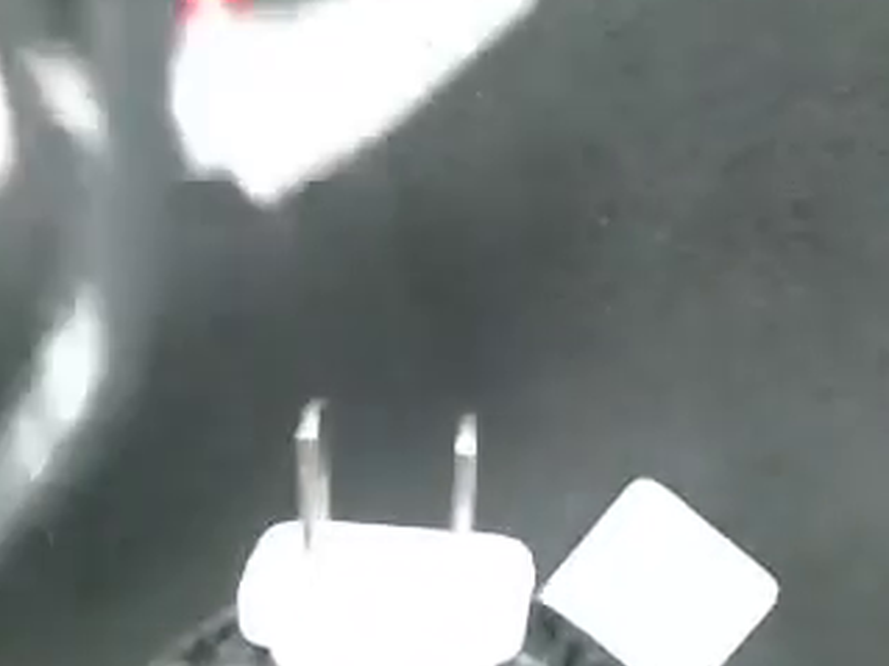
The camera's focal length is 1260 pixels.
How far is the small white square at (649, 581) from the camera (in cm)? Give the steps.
Actual size ≈ 3.7 cm
Opposite edges: (588, 530), (734, 651)
Size in the image = √((734 − 588)² + (651 − 530)²) = 190 px
Depth = focal length × actual size ÷ size in the image = 1260 × 3.7 ÷ 190 = 24.5 cm
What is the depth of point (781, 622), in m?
0.243
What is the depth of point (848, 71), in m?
0.222
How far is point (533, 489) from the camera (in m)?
0.235
